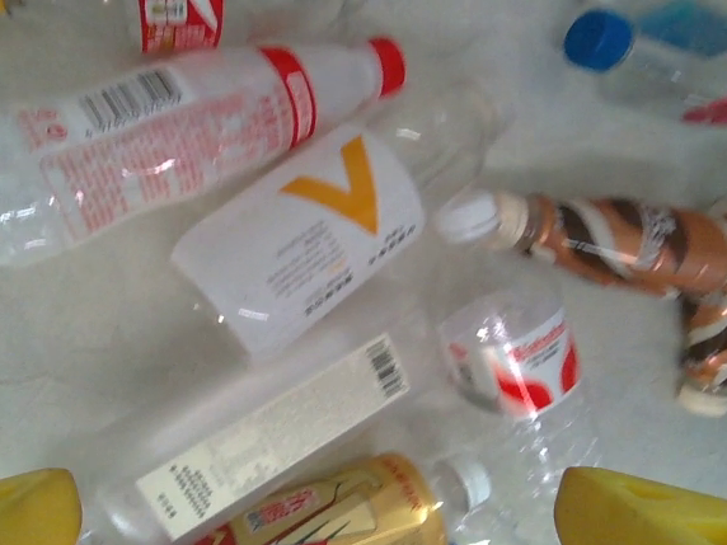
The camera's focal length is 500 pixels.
If the red-capped bottle at (155, 121) were mistakenly moved to exactly where the brown bottle at (625, 242) is, would it shift to the right or left?

Right.

If the image were cropped to keep only x < width / 2, would the red-capped bottle at (155, 121) be cut out?

No.

Compared with the brown bottle at (625, 242), does the red-capped bottle at (155, 121) need the focus ring turned more toward minimum focus?

Yes.

